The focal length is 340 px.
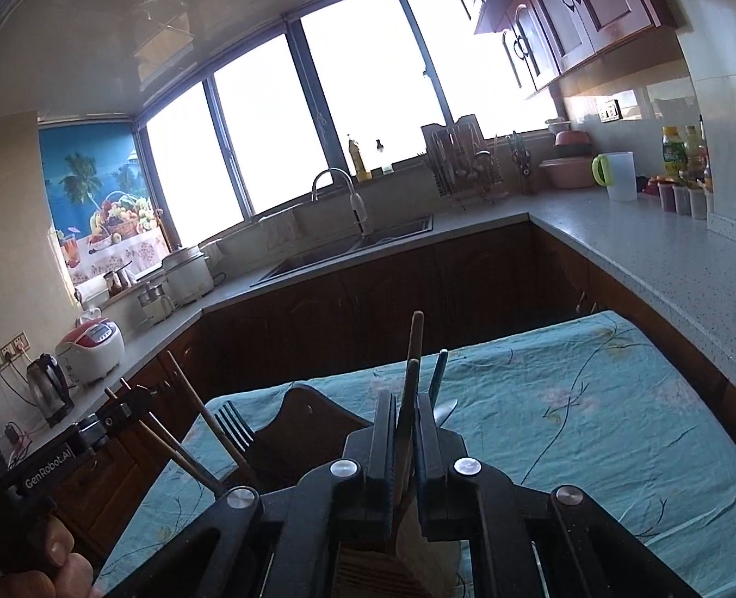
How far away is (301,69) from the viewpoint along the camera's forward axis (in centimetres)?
160.7

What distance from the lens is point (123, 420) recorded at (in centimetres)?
14.8

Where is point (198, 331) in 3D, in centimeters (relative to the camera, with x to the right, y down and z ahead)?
(-76.9, 13.7, 137.1)

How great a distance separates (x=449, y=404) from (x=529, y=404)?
0.103 meters

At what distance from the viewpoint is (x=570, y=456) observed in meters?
0.254

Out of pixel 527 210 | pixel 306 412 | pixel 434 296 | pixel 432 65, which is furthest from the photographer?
pixel 432 65

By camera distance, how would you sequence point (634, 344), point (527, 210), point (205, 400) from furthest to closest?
point (205, 400) > point (527, 210) > point (634, 344)

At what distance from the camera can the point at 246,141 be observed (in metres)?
1.847

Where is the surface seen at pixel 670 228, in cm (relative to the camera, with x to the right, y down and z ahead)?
(66.7, -17.3, 50.8)

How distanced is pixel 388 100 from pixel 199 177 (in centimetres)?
132.0

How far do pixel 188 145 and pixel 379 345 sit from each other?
1886 millimetres

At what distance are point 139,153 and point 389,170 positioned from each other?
6.154 ft

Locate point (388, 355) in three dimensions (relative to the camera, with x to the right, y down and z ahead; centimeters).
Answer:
(7.9, 22.3, 132.2)

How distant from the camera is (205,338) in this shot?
1.406 m

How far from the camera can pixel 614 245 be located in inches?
21.11

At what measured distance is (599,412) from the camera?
11.13 inches

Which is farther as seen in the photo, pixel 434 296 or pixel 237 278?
pixel 237 278

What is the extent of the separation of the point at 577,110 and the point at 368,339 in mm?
1561

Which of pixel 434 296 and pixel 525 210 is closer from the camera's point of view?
pixel 525 210

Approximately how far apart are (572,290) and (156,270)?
7.298 ft

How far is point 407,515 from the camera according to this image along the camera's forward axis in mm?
139

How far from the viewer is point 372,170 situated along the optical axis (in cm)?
164.6

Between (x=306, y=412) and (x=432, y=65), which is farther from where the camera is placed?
(x=432, y=65)
